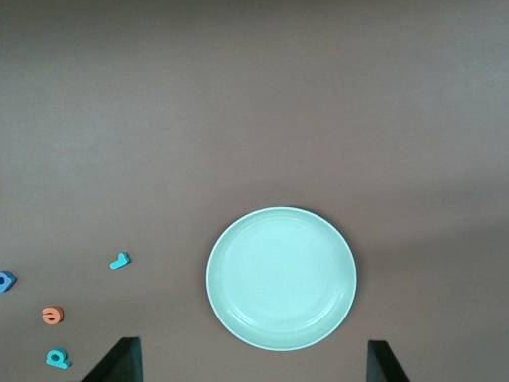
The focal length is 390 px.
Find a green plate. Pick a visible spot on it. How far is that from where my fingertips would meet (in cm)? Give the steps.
Where the fingertips would meet: at (257, 348), depth: about 16.4 cm
Green plate: at (282, 277), depth: about 52.7 cm
Ahead = object depth - fingertip depth = 52.7 - 16.4 = 36.3 cm
Right of the fingertips: about 0.9 cm
Down from the fingertips: about 3.4 cm
Straight-line distance = sqrt(ahead^2 + right^2 + down^2) = sqrt(36.3^2 + 0.9^2 + 3.4^2) = 36.5 cm
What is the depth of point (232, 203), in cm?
51.6
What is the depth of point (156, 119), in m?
0.501
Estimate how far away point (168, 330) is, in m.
0.545
